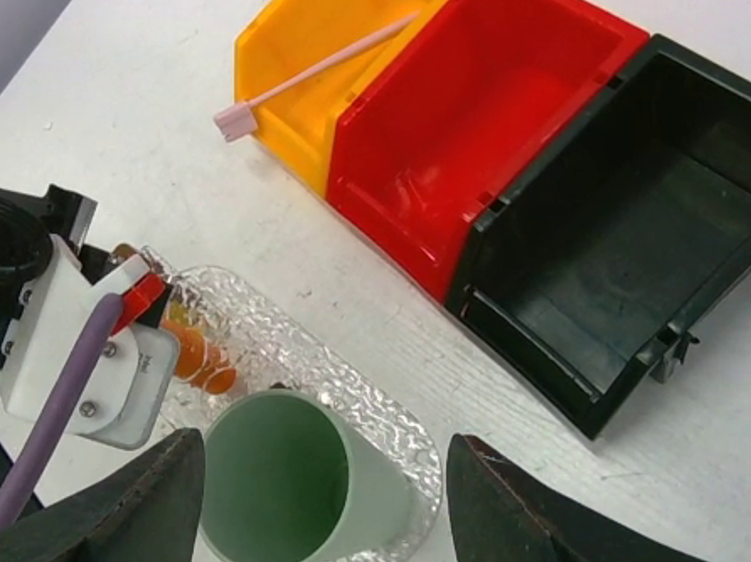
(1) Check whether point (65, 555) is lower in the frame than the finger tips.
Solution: Yes.
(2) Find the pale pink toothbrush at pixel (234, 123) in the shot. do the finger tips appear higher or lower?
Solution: In the shot, the finger tips appear lower than the pale pink toothbrush at pixel (234, 123).
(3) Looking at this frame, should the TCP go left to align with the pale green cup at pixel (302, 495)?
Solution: yes
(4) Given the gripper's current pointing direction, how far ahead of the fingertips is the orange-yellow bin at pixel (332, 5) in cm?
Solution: 44.1cm.
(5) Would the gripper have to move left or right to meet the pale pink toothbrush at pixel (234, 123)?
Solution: Confirmed: left.
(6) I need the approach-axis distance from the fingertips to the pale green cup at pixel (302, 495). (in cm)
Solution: About 12.0cm.
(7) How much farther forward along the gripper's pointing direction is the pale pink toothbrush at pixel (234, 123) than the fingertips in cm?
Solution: That'd be 37.2cm.
